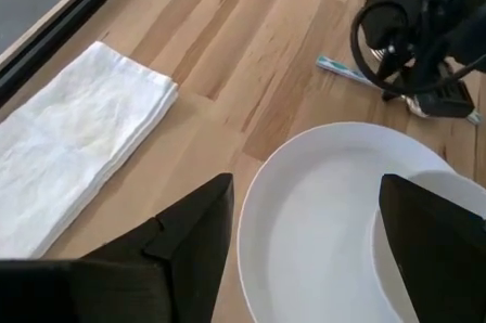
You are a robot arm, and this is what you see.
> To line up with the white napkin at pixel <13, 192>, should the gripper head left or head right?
Left
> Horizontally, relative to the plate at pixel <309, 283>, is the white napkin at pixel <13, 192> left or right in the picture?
Left
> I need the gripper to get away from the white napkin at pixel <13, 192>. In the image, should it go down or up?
Up
